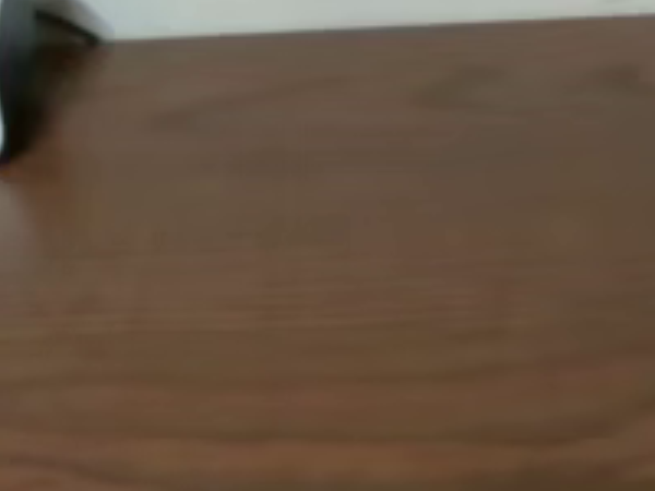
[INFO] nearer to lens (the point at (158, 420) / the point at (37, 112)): the point at (158, 420)
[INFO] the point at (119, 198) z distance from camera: 48.1 cm
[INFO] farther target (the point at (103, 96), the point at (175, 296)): the point at (103, 96)
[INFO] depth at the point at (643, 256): 40.5 cm
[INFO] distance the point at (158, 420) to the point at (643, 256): 19.1 cm
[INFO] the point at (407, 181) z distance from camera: 46.8 cm
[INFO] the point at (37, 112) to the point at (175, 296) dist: 19.7 cm
